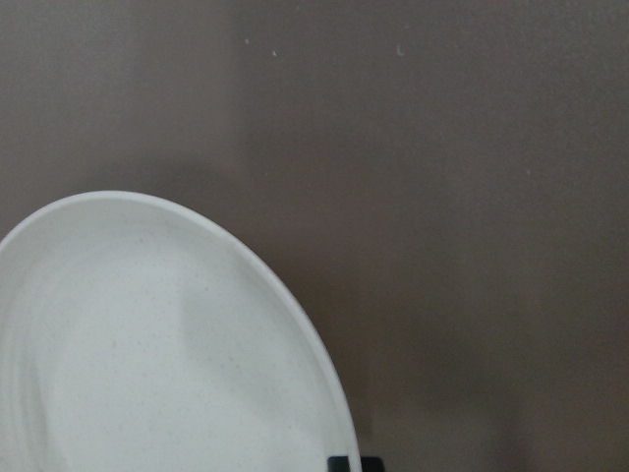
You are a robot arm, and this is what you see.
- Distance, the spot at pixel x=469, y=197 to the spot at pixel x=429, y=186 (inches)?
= 0.6
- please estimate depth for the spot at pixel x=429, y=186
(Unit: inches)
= 6.6
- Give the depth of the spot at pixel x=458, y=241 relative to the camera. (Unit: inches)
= 6.5
